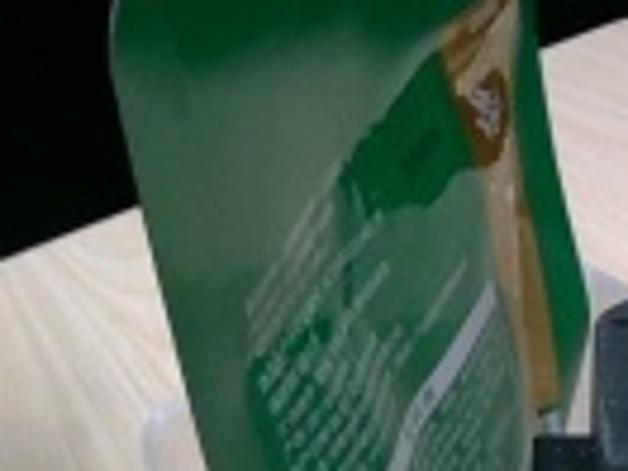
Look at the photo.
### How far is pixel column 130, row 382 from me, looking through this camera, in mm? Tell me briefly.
Seen from the camera, pixel column 130, row 382 lies at a depth of 454 mm.

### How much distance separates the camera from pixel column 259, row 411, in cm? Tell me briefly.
Pixel column 259, row 411 has a depth from the camera of 14.0 cm.

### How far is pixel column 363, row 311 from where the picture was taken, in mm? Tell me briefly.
In this image, the depth of pixel column 363, row 311 is roughly 156 mm.

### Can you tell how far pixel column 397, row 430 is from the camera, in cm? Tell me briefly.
In this image, the depth of pixel column 397, row 430 is roughly 16.8 cm.

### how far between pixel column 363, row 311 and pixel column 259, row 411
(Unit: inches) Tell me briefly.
As the crow flies, pixel column 363, row 311 to pixel column 259, row 411 is 1.0 in.

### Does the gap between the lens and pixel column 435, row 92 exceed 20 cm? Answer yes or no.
No

